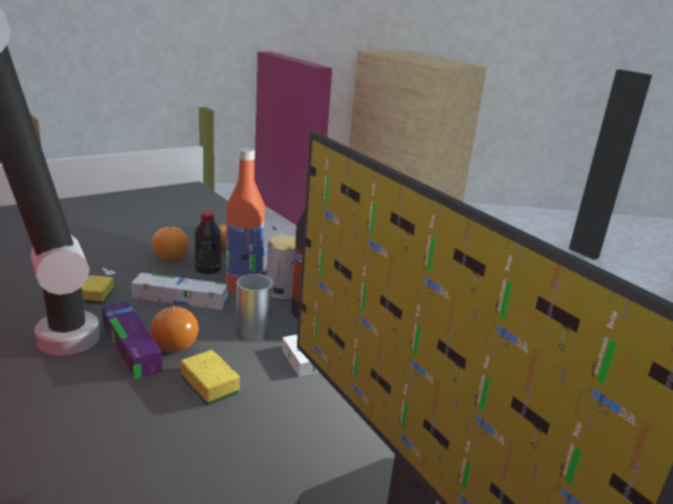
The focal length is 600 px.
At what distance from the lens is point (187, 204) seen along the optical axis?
5.601 ft

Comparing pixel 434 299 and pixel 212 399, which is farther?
pixel 212 399

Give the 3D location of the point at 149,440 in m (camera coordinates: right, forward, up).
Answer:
(-0.265, 0.850, -0.268)

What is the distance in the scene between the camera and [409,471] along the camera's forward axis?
689 mm

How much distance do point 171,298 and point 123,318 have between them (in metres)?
0.146

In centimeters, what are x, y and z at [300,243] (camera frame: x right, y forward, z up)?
(-6.8, 112.0, 1.7)

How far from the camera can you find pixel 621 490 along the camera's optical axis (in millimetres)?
437

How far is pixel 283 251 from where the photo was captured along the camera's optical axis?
1.196m

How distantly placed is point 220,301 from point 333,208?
21.08 inches

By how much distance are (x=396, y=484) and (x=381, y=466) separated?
112 millimetres

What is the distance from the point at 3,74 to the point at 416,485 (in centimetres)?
76.4

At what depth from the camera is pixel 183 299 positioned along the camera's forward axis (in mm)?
1192

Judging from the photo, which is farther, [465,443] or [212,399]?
[212,399]

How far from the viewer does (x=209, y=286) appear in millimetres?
1203

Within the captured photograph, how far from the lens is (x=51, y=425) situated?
33.86 inches

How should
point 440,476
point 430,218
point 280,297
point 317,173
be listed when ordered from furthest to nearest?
point 280,297 > point 317,173 > point 440,476 > point 430,218

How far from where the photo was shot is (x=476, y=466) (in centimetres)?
57.1
